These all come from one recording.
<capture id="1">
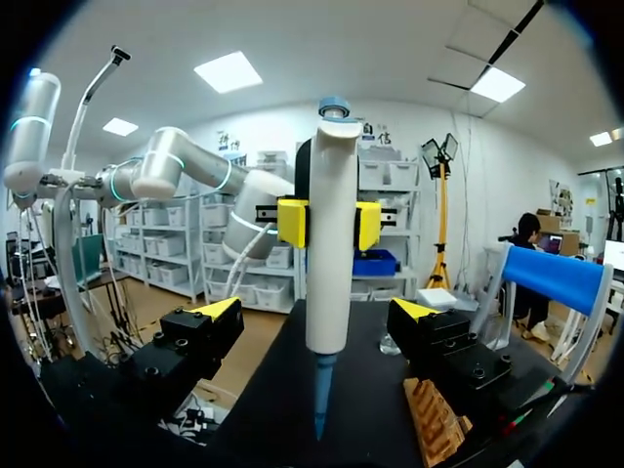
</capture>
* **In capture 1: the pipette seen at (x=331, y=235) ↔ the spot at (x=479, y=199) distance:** 10 feet
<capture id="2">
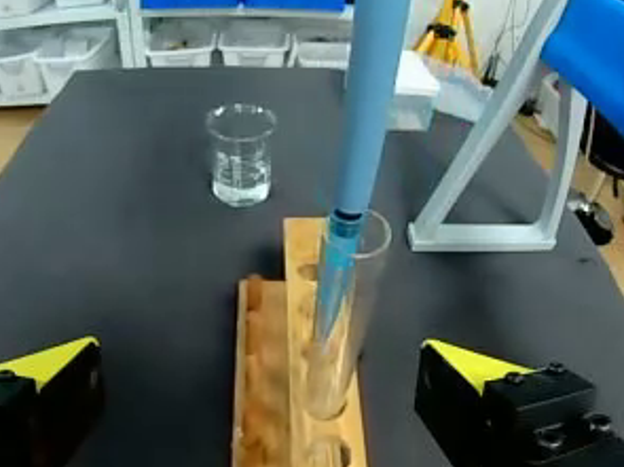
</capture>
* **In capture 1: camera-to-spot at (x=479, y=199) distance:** 7 feet
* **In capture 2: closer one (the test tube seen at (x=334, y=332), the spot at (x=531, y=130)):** The test tube seen at (x=334, y=332)
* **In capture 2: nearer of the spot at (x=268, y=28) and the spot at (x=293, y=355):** The spot at (x=293, y=355)
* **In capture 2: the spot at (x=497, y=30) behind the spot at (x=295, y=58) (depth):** 1 foot
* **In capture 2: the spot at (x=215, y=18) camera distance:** 6 feet
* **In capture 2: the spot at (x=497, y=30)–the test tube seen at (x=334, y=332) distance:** 9 feet
